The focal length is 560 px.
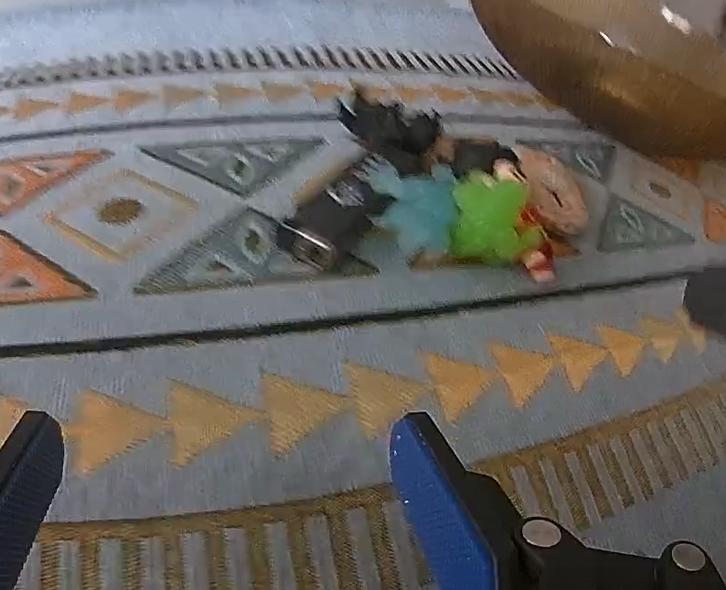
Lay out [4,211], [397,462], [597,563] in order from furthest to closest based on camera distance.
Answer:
[4,211]
[397,462]
[597,563]

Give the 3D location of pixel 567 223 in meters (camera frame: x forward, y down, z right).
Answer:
(0.238, -0.031, 0.094)

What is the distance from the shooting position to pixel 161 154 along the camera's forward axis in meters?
0.225

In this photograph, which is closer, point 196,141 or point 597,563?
point 597,563

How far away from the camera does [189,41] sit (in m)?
0.312

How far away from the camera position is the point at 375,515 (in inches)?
5.50

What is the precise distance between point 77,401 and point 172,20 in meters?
0.301

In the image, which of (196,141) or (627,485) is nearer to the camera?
(627,485)

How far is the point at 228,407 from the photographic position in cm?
15.2

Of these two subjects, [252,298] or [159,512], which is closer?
[159,512]

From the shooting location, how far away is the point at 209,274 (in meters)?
0.184

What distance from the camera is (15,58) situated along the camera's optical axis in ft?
0.888

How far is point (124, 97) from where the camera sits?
0.833 ft

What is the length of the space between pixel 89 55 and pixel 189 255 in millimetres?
190

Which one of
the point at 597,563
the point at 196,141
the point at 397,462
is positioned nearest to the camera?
the point at 597,563

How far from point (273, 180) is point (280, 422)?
112 millimetres

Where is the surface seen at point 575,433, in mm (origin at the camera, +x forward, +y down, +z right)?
(171, 45, 72)

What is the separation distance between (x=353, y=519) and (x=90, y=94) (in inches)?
9.59

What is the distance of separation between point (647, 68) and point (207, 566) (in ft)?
0.926

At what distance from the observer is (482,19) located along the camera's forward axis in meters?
0.317

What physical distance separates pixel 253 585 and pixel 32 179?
0.183 meters

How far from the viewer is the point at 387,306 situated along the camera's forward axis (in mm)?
191

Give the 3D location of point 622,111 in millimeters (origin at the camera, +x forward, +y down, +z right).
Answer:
(276, -97, 151)
